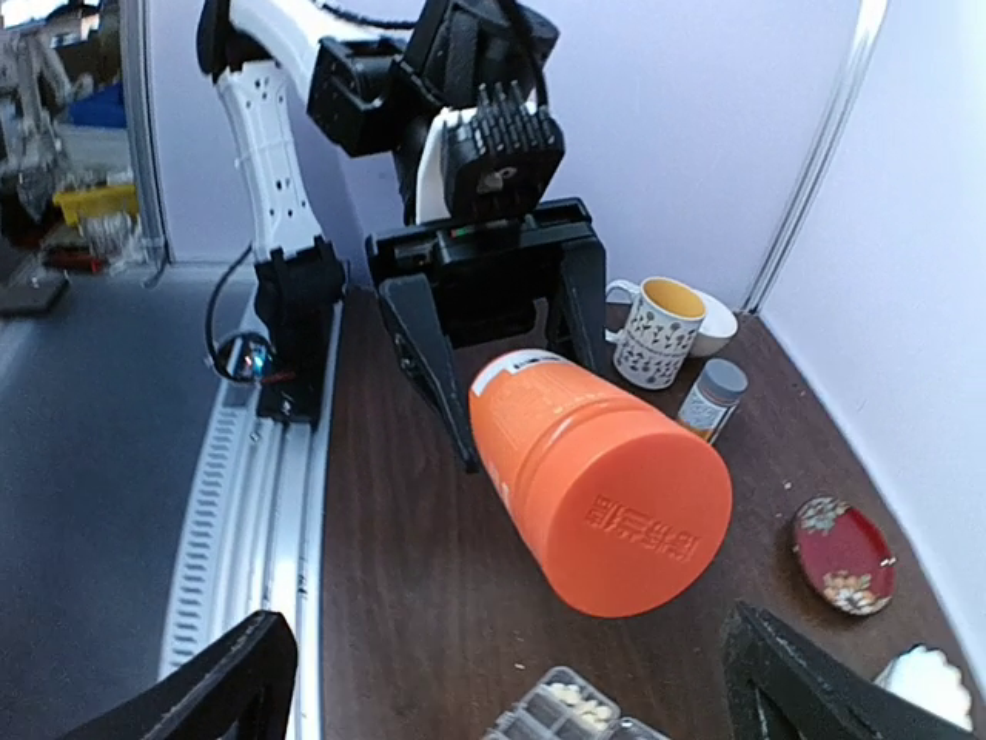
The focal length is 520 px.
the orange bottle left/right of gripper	right
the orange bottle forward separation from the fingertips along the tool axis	1.1 inches
